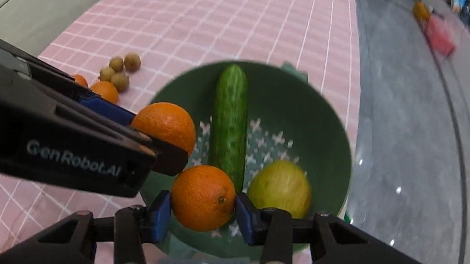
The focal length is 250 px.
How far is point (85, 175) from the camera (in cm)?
7.0
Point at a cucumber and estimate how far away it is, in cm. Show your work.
Position in the image: (228, 135)
Endpoints: (210, 127), (247, 129)
Size in the image = √((247 - 210)² + (129 - 127)²) = 37 px
Physical size ≈ 3.6 cm
Distance from the camera = focal length · physical size / size in the image = 250 · 3.6 / 37 = 24.3 cm
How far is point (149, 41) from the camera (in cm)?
39.6
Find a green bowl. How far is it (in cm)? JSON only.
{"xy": [314, 139], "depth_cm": 24.2}
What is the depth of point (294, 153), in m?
0.28
